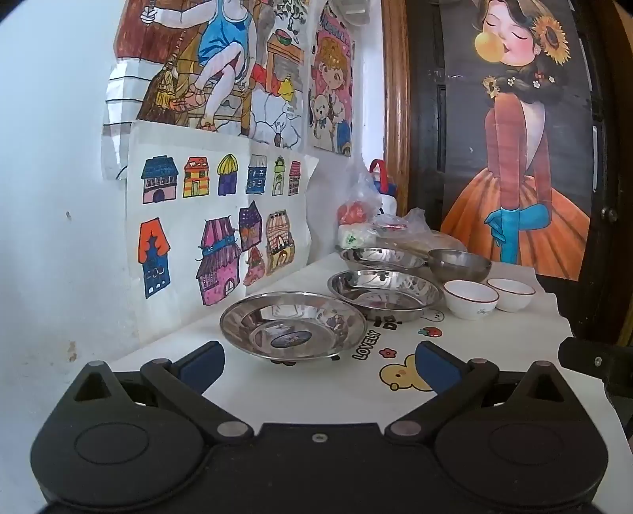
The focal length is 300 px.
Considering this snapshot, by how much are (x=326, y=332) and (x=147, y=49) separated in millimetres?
380

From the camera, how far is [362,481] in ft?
0.144

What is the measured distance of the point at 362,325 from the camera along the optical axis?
0.327 m

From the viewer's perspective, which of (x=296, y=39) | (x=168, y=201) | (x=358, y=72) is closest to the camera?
(x=168, y=201)

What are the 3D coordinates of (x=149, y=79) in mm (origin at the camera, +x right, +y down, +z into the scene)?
(-174, -198, 218)

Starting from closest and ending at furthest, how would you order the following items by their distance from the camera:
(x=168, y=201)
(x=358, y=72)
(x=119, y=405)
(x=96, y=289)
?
1. (x=119, y=405)
2. (x=96, y=289)
3. (x=168, y=201)
4. (x=358, y=72)

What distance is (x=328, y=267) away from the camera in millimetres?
593

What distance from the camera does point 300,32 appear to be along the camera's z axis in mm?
433

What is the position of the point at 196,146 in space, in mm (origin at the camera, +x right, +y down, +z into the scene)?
(-146, -149, 307)

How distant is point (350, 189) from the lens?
2.470 feet

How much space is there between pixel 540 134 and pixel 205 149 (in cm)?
108.4

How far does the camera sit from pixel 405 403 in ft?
0.766

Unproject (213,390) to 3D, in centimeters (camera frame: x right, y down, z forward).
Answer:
(-9.6, 10.6, 24.1)

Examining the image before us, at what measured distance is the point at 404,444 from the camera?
0.176ft

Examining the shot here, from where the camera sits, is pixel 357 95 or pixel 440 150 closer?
pixel 357 95

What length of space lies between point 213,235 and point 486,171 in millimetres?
952

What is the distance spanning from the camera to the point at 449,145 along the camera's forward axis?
916mm

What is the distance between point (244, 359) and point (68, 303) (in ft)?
0.617

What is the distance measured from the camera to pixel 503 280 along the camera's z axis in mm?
455

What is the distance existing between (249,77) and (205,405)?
438 mm

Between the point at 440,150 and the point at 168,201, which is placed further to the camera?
the point at 440,150

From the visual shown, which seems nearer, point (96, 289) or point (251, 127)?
point (96, 289)
